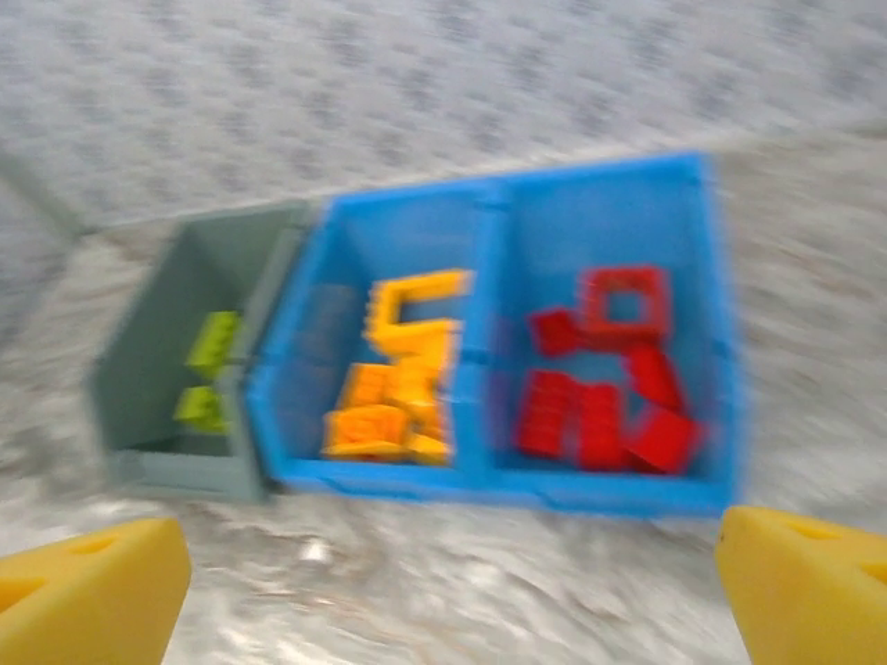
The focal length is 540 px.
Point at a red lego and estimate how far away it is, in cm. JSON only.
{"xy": [556, 331], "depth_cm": 43.5}
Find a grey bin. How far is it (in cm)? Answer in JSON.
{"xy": [229, 259], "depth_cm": 55.6}
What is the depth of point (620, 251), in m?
0.445
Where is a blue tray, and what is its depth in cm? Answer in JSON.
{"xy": [528, 232], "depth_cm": 44.9}
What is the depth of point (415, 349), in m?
0.471
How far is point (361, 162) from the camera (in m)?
0.657
